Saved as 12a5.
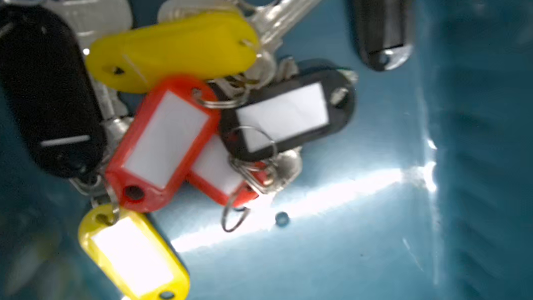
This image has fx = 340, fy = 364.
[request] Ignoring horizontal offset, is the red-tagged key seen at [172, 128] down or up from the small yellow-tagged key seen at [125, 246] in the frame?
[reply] up
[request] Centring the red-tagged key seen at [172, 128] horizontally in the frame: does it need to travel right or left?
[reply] right
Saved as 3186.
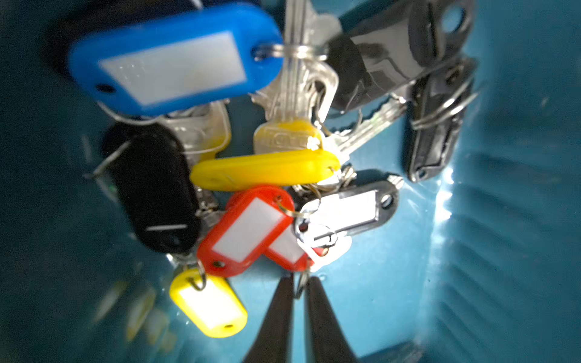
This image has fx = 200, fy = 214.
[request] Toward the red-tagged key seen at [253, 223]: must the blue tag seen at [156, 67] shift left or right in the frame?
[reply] right
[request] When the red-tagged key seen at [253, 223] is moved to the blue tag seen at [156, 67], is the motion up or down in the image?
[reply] up
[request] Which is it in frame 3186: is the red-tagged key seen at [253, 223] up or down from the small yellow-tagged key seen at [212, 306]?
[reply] up
